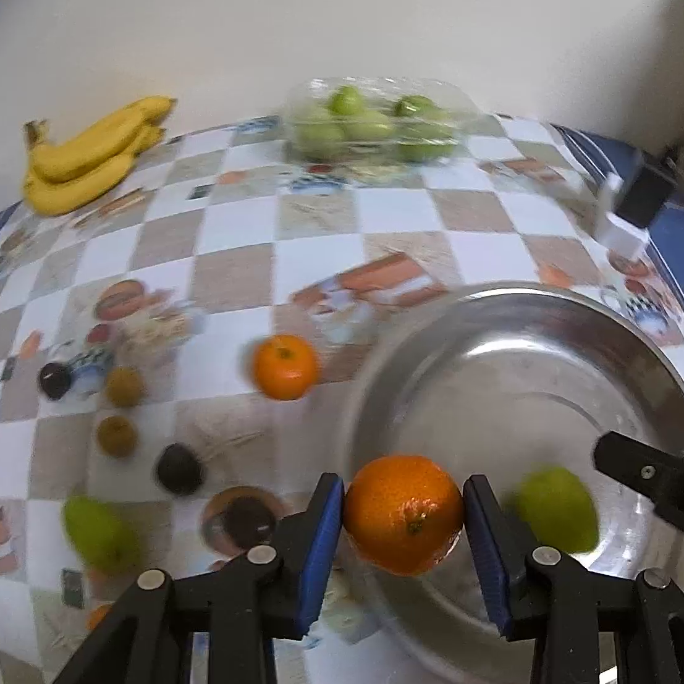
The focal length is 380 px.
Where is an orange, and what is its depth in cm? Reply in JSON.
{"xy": [404, 513], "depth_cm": 10.4}
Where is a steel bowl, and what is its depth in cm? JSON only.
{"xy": [503, 381], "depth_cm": 22.8}
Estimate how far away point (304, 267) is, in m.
0.26
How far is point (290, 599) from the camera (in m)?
0.07
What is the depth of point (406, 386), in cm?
20.8
